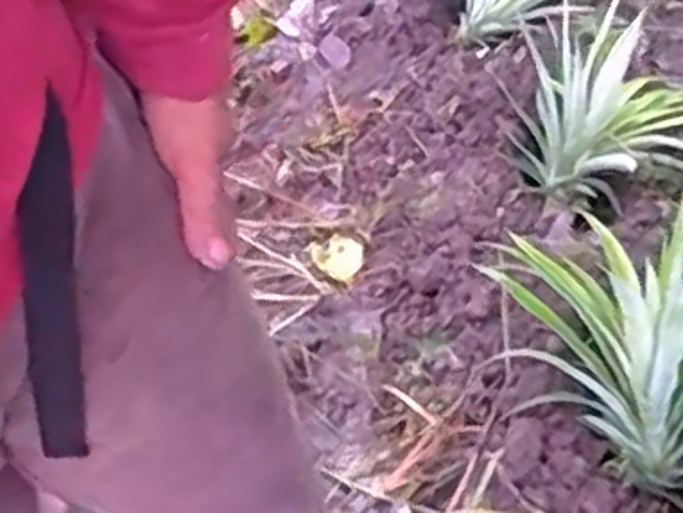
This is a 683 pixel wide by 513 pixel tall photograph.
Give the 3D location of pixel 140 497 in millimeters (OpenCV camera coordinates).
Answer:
(-123, 150, 682)

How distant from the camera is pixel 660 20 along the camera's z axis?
5.502ft

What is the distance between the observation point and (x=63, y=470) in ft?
2.214

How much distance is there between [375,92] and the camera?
177.0cm

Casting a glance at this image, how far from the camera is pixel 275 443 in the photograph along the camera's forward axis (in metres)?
0.676

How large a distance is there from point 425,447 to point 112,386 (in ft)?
2.274

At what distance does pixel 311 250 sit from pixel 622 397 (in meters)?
0.538

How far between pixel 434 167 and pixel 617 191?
298mm

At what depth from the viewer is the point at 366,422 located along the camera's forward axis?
1288mm

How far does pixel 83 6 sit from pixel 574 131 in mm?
1006

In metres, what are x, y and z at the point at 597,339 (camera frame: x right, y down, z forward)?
(0.298, 0.097, 1.161)

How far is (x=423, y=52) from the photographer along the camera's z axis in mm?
1787

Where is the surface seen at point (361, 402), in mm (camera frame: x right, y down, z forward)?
(28, 183, 1313)

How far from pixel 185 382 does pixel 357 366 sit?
747 millimetres

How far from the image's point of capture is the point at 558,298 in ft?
3.988

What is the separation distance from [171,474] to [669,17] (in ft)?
4.361

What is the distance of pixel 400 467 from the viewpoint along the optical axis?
1.235 meters

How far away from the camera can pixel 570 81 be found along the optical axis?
58.42 inches
